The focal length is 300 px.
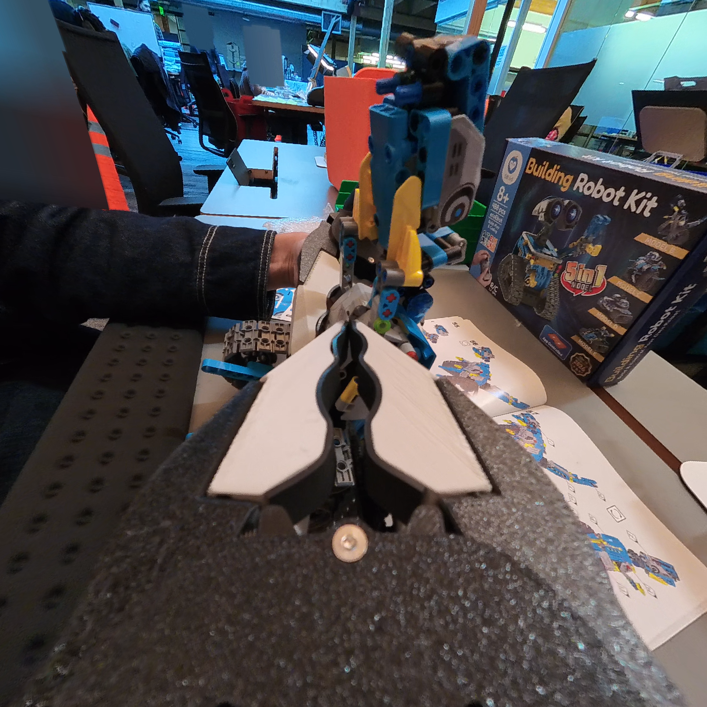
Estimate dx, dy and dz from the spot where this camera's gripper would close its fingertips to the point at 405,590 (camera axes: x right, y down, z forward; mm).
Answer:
(9, 52, -106)

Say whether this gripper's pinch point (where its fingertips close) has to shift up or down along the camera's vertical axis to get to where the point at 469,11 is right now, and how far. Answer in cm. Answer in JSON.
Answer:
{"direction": "up", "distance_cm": 443.1}

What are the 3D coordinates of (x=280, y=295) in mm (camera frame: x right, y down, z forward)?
(-114, -90, 466)

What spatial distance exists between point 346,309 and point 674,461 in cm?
38.8

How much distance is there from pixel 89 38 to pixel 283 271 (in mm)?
1200

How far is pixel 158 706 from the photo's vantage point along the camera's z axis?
36 mm

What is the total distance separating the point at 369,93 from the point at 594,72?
5.220 meters

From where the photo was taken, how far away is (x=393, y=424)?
79mm

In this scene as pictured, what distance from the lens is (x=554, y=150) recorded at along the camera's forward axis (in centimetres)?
39.2

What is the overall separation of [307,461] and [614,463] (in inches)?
14.57

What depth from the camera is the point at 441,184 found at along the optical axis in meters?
0.115

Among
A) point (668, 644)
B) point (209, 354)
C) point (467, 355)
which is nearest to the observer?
point (668, 644)

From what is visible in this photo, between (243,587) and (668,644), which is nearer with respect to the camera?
(243,587)

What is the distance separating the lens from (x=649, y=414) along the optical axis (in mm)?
359

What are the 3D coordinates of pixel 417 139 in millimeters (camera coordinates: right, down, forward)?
(24, -80, 112)

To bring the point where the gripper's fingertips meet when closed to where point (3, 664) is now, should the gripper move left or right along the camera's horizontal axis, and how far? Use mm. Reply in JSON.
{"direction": "left", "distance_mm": 170}

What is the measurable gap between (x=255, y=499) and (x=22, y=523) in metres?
0.238

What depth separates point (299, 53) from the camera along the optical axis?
183.78 inches

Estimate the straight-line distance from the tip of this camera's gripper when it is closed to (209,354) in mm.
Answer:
264

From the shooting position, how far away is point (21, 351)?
0.358 metres

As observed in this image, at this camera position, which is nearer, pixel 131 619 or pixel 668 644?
pixel 131 619

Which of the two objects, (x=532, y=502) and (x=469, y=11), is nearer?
(x=532, y=502)

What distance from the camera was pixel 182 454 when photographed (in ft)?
0.234

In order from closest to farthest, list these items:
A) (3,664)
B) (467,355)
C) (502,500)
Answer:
(502,500), (3,664), (467,355)

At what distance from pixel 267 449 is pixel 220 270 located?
1.015 ft

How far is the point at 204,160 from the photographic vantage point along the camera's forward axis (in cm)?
380.2

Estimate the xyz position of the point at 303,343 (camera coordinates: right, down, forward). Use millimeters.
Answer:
(-32, -6, 189)
